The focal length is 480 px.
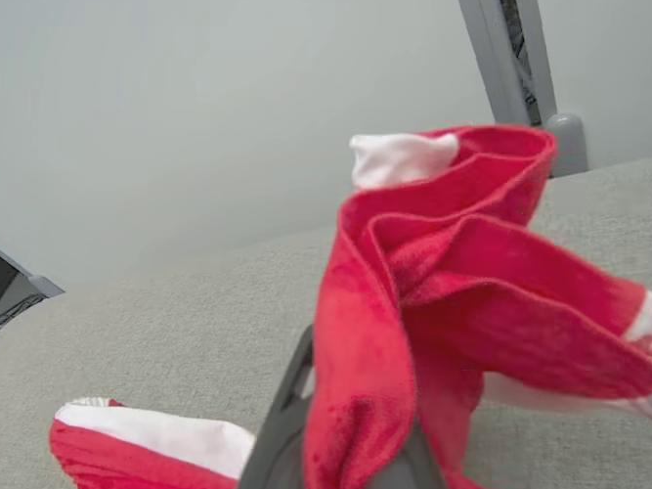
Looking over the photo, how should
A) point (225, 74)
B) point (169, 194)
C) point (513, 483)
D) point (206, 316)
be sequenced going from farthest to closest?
1. point (169, 194)
2. point (225, 74)
3. point (206, 316)
4. point (513, 483)

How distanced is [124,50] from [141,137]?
12.6 cm

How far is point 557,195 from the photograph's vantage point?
0.960 ft

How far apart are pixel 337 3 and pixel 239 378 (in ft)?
1.316

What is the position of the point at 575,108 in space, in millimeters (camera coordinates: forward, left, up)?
(537, -273, 149)

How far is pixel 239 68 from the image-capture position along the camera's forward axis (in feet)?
1.975

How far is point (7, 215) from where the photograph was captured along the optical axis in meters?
0.916

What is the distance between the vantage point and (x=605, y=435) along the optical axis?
17.3 centimetres

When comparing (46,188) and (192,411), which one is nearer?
(192,411)

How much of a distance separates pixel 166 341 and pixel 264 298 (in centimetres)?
9.4

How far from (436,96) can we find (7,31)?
1.810 feet

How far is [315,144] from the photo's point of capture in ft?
2.131

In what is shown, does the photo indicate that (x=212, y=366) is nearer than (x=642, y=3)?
Yes

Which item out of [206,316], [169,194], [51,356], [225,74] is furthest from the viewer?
[169,194]

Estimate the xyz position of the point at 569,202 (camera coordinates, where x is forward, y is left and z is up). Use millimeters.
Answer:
(281, -142, 24)

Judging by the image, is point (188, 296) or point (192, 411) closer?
point (192, 411)

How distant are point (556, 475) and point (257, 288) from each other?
25.8 centimetres

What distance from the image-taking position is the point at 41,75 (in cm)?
67.8

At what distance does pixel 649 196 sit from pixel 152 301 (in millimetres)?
398

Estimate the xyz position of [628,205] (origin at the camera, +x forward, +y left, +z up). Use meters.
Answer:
(0.257, -0.162, 0.021)

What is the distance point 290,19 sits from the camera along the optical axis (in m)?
0.543

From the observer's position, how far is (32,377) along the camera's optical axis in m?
0.454

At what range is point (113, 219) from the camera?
851 mm
